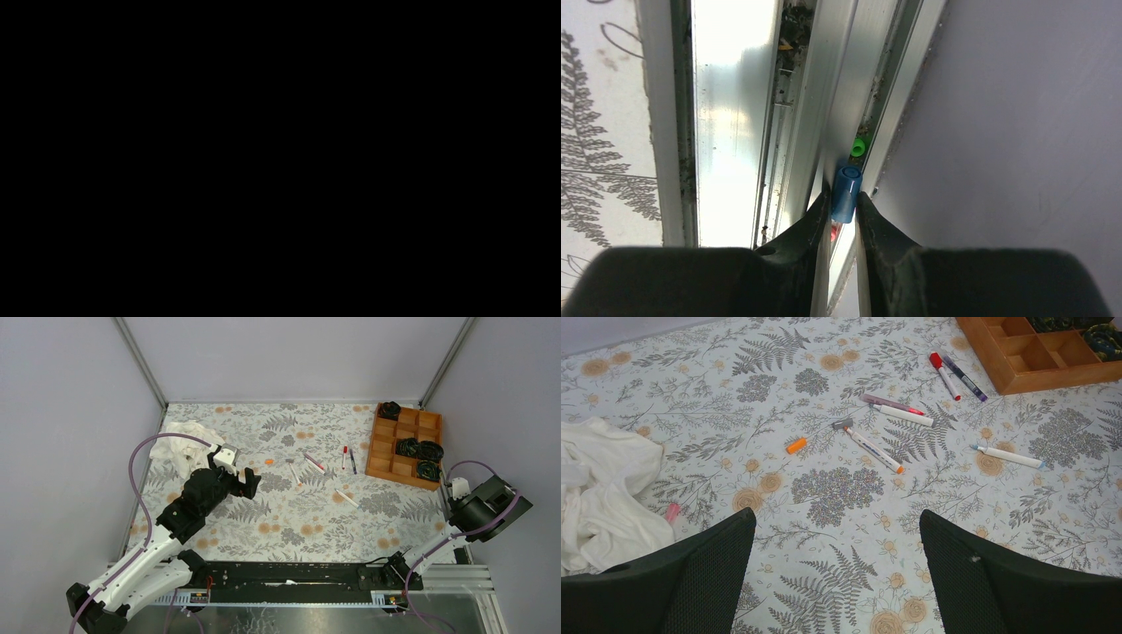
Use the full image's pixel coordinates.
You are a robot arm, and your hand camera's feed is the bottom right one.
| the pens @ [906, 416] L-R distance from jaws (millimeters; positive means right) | 103 |
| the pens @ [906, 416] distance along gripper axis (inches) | 11 |
